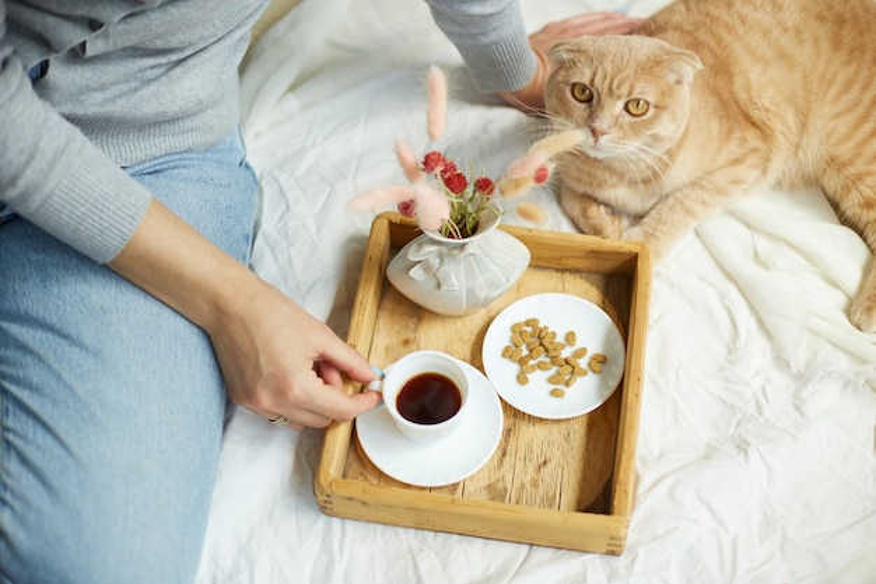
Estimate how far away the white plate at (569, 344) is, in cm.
120.0
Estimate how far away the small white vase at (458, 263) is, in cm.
115.3
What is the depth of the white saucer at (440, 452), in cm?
110.1
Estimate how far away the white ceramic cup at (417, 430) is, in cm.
108.5
